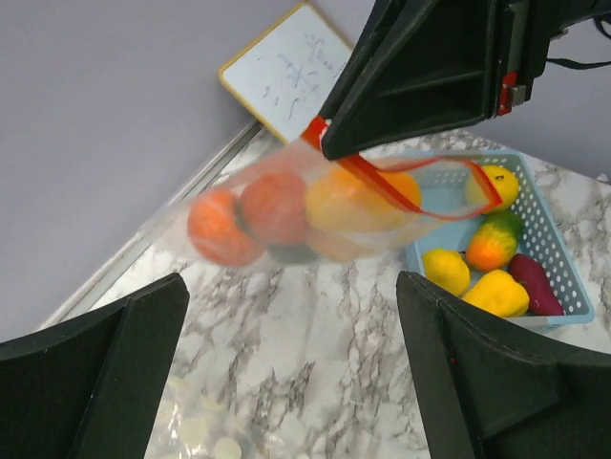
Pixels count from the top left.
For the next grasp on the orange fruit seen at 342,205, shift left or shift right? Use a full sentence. The orange fruit seen at 342,205 is positioned to the gripper's right.
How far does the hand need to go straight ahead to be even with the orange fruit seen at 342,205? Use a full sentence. Projected onto the approach axis, the distance from the fingertips to the orange fruit seen at 342,205 comes to 6.7 cm.
